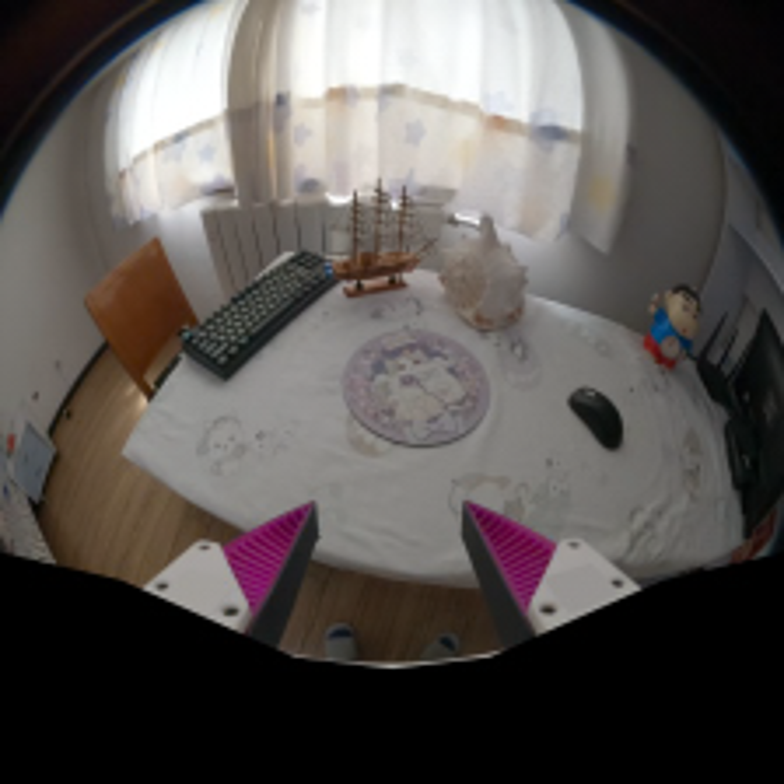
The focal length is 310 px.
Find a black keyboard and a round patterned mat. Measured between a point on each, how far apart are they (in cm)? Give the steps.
Black keyboard: pixel (260, 313), depth: about 49.2 cm
Round patterned mat: pixel (414, 383), depth: about 45.8 cm
Offset across the image: about 29.3 cm
Depth offset = 49.2 - 45.8 = 3.4 cm
Distance = sqrt(offset across the image^2 + depth offset^2) = sqrt(29.3^2 + 3.4^2) = 29.5 cm
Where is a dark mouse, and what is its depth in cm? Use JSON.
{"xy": [596, 418], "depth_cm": 41.1}
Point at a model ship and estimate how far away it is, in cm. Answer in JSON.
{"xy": [379, 239], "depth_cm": 51.6}
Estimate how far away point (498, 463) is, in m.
0.384
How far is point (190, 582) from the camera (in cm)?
6.6
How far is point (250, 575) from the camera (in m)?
0.082
